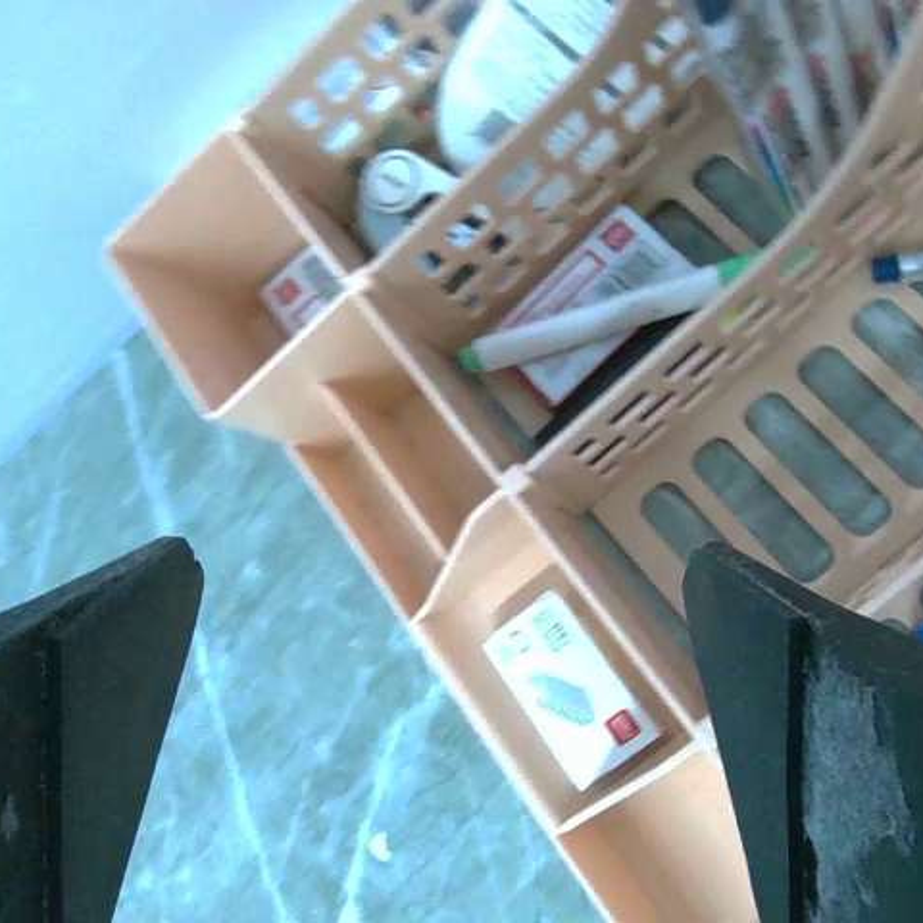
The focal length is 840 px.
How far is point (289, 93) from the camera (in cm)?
28.4
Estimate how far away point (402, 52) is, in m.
0.302
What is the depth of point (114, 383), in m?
0.393
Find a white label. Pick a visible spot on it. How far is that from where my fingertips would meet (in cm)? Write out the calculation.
Where the fingertips would meet: pixel (438, 562), depth: about 14.9 cm
White label: pixel (595, 725), depth: about 25.3 cm
Forward = object depth - fingertip depth = 25.3 - 14.9 = 10.4 cm
Right of the fingertips: about 4.4 cm
Down from the fingertips: about 6.3 cm
Total distance = sqrt(forward^2 + right^2 + down^2) = sqrt(10.4^2 + 4.4^2 + 6.3^2) = 12.9 cm
